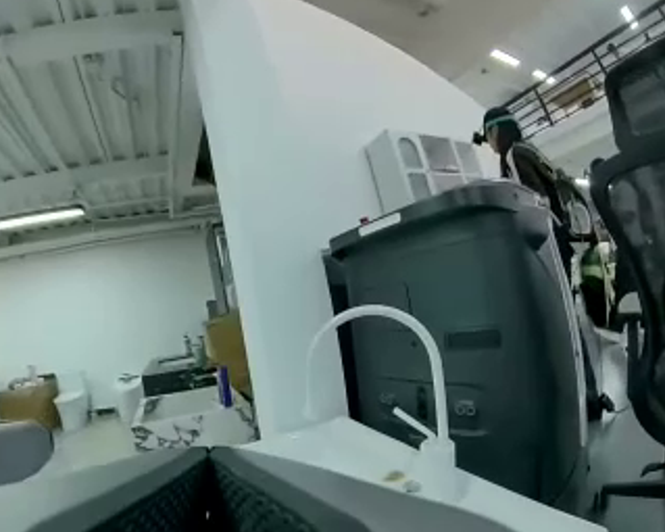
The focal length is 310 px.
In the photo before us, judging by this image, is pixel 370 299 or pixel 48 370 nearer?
pixel 370 299

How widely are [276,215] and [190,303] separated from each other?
3508 millimetres

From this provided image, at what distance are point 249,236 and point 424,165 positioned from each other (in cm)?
176.9

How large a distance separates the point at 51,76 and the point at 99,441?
3378 mm

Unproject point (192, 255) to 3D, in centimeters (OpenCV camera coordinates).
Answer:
(-189.2, -17.0, 404.5)

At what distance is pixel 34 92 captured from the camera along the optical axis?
134.8cm

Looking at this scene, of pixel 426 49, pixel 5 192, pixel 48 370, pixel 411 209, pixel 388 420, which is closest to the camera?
pixel 411 209

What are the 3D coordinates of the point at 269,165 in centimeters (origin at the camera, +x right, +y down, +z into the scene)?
(-17.9, -31.1, 94.8)

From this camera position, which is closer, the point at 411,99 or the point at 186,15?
the point at 186,15

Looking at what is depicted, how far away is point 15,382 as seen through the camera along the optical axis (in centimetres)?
239.0

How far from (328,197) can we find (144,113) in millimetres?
1644

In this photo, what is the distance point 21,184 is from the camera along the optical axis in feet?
6.733

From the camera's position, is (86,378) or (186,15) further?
(86,378)

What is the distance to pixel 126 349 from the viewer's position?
3.368 m

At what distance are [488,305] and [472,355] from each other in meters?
0.113

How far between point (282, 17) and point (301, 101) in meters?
0.899

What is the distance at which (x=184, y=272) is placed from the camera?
3.941 metres

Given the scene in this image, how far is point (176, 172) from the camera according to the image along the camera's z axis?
9.094 feet

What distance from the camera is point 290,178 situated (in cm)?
97.5

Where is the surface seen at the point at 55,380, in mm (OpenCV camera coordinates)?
(-3421, 1484, 2766)

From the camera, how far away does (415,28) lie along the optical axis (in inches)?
196.30

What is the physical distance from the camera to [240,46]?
99.9cm

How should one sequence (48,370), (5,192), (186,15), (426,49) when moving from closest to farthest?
1. (186,15)
2. (5,192)
3. (48,370)
4. (426,49)
